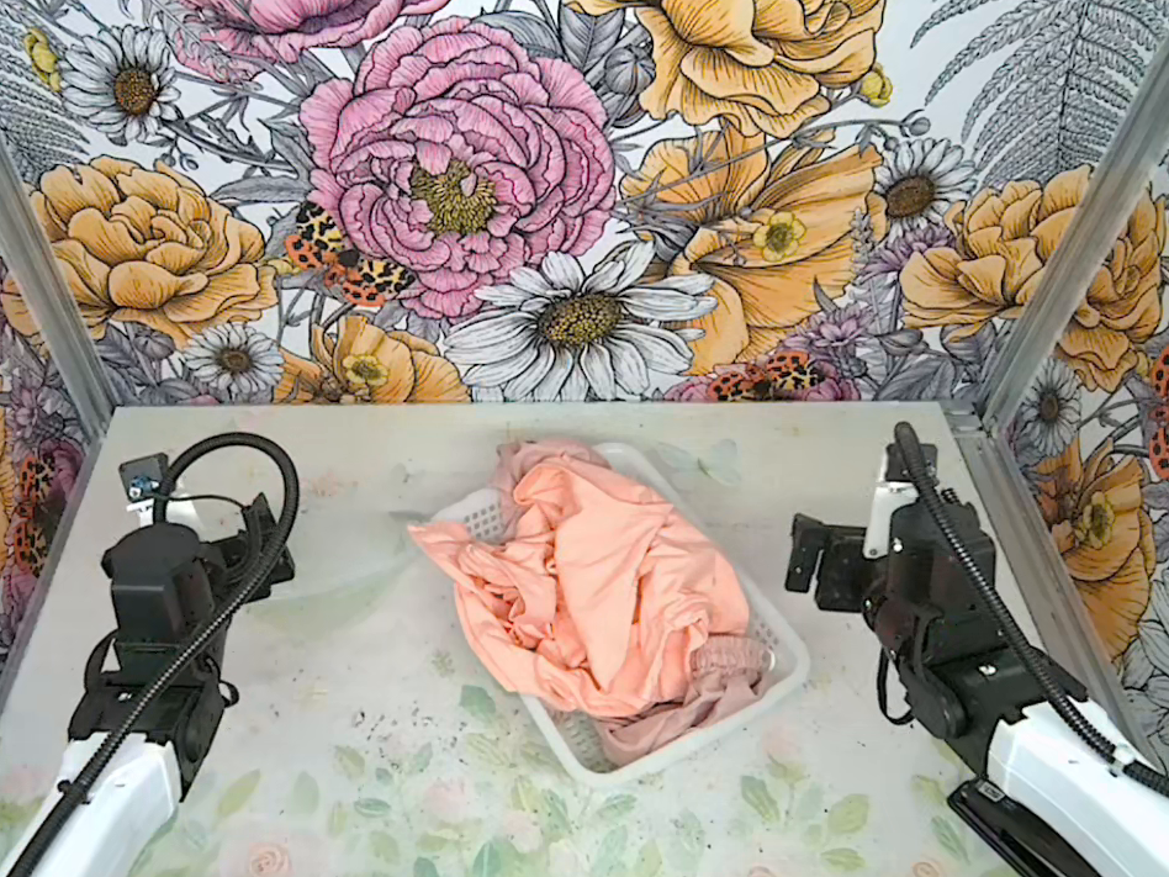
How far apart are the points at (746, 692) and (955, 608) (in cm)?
24.0
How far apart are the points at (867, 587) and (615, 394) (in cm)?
60.2
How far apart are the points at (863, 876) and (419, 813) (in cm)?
41.5
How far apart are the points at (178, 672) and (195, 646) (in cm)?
1.8
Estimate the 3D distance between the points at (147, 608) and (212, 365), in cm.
68.0
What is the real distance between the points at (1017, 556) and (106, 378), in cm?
116.9
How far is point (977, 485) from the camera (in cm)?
117.1
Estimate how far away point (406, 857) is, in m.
0.870
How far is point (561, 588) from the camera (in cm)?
91.5
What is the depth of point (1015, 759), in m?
0.561
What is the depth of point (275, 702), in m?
0.973
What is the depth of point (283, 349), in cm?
120.8
